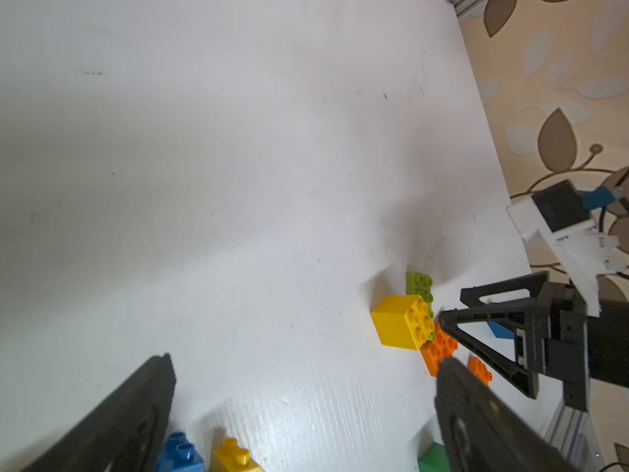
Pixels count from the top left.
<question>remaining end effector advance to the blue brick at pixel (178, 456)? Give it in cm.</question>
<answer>1.6 centimetres</answer>
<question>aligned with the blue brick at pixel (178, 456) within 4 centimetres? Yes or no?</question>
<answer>no</answer>
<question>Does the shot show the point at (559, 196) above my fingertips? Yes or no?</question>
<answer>yes</answer>
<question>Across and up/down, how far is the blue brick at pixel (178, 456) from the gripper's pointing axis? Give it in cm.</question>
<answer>left: 6.2 centimetres, down: 8.1 centimetres</answer>
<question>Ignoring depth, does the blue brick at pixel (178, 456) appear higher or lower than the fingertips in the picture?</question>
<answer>lower</answer>
